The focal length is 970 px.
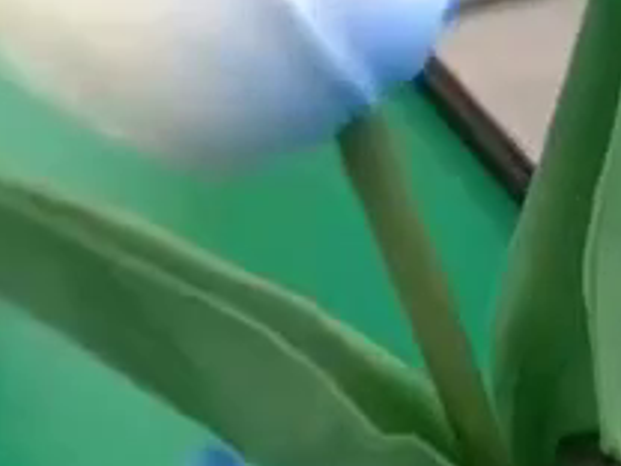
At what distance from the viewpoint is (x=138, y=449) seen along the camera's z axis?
0.478 meters

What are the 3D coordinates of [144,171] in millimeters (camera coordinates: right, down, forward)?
(-94, -35, 617)

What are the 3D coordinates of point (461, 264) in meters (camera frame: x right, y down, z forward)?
(0.089, 0.018, 0.565)

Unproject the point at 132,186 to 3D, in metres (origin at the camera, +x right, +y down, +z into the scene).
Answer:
(-0.100, -0.026, 0.608)

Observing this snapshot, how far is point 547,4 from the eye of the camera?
2.310 m

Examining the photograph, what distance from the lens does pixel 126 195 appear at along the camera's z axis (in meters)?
0.602

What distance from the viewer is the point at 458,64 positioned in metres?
2.121

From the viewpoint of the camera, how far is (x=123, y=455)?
0.476 meters

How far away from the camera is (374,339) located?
1.726 feet

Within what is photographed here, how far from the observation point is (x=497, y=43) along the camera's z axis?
2180 millimetres

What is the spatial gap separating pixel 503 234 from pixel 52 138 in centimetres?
27.9

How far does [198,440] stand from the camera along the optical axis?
47.9 cm

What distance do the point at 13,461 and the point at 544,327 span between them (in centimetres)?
40.3

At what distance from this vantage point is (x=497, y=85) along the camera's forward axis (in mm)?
2071
